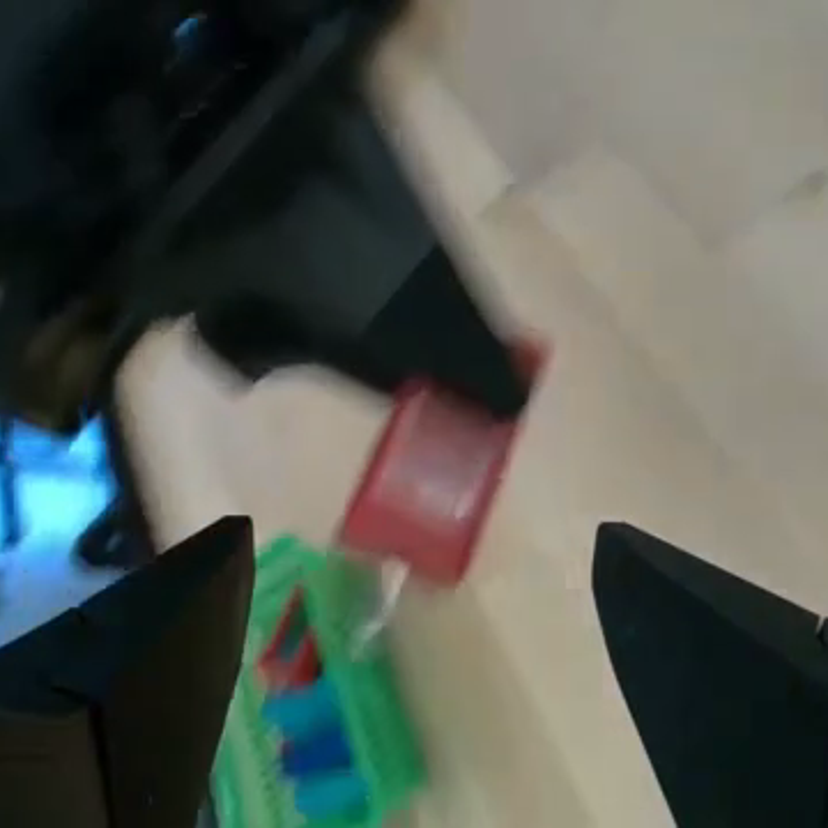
remaining stroke from the jaw tips to the green basket seen at 249,790: 22 cm.
the green basket seen at 249,790 alignment move from the gripper's centerline: Left 7 cm, down 28 cm.
